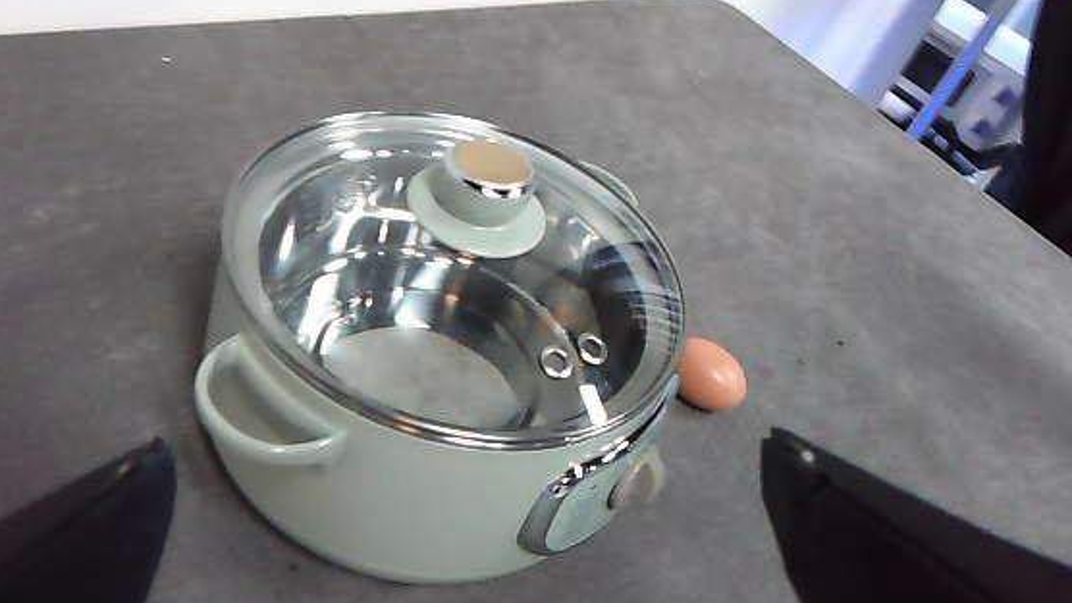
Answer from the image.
For the pot at <436, 382>, the width is 227 millimeters.
The lid at <469, 286> lies at roughly 560 millimeters from the camera.
The estimated depth of the pot at <436, 382> from the camera is 541 millimeters.
